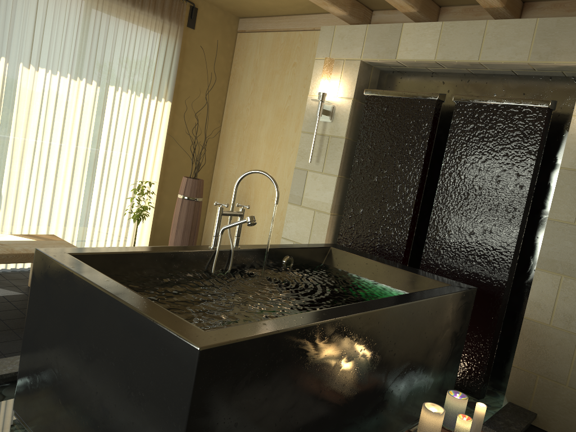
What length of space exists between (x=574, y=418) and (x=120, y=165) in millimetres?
3927

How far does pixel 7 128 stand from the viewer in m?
3.79

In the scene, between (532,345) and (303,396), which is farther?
(532,345)

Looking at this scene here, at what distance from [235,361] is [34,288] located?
1.04m

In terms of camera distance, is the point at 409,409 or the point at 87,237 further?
the point at 87,237

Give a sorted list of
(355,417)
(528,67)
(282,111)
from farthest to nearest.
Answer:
(282,111)
(528,67)
(355,417)

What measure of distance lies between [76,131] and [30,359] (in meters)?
2.62

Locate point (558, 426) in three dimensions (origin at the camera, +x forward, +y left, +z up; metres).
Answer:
(2.90, -1.58, -1.27)

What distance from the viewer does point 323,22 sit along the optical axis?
455 cm

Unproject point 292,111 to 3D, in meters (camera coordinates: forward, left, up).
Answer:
(4.75, -0.04, 0.93)

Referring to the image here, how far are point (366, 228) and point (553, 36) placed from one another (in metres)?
1.75

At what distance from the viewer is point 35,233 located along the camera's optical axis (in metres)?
4.11

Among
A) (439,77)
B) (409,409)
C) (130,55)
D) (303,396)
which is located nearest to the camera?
(303,396)

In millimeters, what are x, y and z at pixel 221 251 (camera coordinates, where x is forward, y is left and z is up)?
(2696, 357, -234)

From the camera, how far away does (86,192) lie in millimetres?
4375

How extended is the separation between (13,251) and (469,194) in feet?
9.75

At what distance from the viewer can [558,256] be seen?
9.65 feet

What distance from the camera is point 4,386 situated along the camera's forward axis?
2332 millimetres

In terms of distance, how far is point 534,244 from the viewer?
3.31 meters

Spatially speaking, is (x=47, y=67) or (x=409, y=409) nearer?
(x=409, y=409)

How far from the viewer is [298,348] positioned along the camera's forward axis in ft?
5.59

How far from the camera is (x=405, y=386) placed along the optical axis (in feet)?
8.10

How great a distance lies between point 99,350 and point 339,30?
3.21 metres
